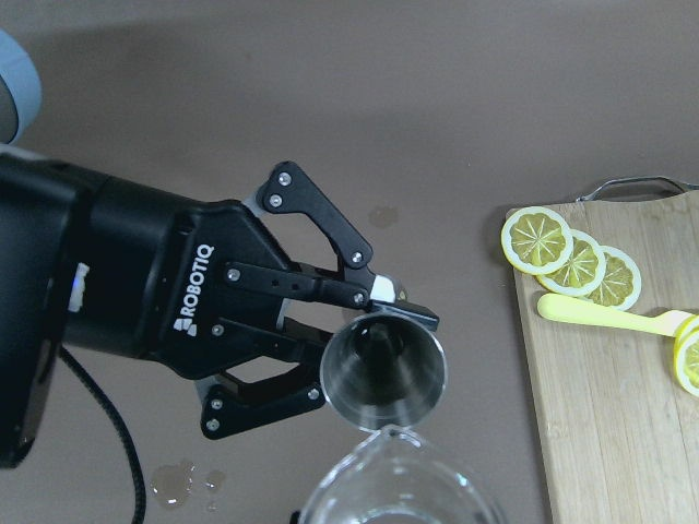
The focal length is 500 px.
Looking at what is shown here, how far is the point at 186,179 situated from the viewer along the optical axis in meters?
0.463

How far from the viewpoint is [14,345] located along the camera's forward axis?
0.451ft

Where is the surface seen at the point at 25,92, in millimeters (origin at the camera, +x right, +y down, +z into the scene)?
(-175, -91, 271)

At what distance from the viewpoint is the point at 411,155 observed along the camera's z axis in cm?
46.6

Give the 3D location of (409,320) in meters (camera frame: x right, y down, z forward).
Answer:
(0.020, 0.021, 0.173)

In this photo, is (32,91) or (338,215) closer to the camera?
(338,215)

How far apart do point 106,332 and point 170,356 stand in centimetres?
2.4

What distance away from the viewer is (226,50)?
485 millimetres

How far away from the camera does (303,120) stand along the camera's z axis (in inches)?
18.59

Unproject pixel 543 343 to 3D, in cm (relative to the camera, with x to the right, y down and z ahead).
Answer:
(16.0, 6.9, 41.9)

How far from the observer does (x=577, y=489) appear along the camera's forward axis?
1.311 feet

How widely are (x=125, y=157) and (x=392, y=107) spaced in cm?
25.3

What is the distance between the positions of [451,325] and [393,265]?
0.238 feet

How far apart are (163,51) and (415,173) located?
26.9 centimetres

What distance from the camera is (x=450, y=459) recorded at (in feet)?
1.361

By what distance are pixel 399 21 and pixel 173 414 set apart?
16.42 inches

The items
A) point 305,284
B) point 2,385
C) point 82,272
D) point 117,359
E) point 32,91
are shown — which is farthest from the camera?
point 117,359

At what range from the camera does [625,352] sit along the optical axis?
16.41 inches

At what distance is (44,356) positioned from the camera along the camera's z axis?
14.3 centimetres

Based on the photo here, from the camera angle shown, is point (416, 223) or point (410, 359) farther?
point (416, 223)

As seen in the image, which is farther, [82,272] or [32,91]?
[32,91]

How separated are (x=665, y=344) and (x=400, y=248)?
233 millimetres

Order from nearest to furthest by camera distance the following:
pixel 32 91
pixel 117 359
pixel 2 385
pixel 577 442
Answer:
pixel 2 385
pixel 32 91
pixel 577 442
pixel 117 359
